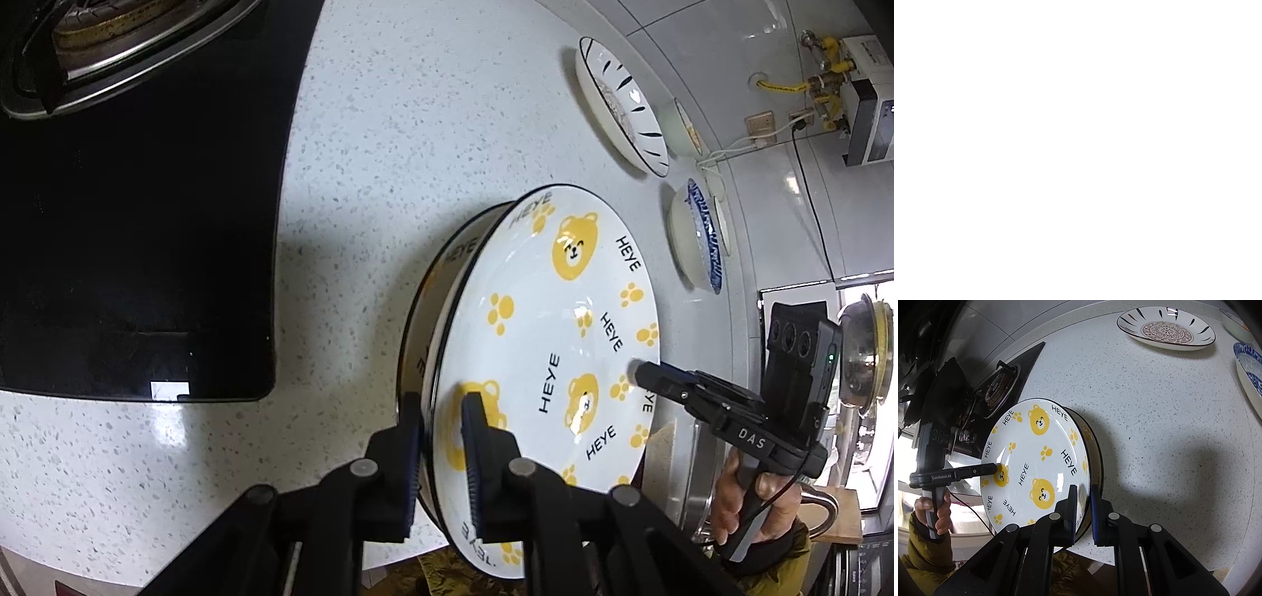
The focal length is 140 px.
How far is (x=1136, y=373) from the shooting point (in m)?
0.179

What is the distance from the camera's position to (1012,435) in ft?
0.678

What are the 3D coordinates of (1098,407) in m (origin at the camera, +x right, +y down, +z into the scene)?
(0.026, -0.066, 0.190)

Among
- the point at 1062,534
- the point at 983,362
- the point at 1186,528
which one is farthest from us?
the point at 983,362

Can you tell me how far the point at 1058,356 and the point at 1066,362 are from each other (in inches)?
2.33

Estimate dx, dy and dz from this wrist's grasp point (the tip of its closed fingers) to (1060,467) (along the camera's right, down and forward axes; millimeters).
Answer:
(-26, -18, 41)

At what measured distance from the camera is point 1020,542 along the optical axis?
6.1 centimetres

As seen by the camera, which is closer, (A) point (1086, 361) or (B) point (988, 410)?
(A) point (1086, 361)

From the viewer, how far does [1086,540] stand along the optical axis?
14.6 cm

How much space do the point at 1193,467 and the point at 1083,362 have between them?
0.856 ft

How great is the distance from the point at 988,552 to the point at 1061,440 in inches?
5.69

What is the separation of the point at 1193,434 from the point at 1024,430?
0.231 metres

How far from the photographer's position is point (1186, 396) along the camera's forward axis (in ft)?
0.442

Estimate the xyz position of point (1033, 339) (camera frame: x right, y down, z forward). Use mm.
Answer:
(-186, -445, 388)

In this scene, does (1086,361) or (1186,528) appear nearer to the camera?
(1186,528)

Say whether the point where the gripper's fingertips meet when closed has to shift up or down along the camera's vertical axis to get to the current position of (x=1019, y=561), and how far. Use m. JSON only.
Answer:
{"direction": "down", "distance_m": 0.021}

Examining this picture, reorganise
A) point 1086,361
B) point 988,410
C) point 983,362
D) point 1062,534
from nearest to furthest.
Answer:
point 1062,534 < point 1086,361 < point 988,410 < point 983,362

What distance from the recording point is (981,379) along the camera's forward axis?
60.0 centimetres

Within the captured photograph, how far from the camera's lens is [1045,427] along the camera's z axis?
18.4cm

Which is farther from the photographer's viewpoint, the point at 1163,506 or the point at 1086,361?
the point at 1086,361

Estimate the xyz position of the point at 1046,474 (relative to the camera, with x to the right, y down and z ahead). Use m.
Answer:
(-0.045, 0.029, 0.181)

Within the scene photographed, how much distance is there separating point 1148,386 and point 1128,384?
0.030 m

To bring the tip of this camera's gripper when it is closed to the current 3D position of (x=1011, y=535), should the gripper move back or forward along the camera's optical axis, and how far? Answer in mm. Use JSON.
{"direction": "back", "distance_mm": 71}

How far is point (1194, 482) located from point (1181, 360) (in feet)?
0.644

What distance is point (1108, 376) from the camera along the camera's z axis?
0.656ft

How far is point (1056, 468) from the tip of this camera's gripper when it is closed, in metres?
0.058

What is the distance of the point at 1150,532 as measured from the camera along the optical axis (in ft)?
0.203
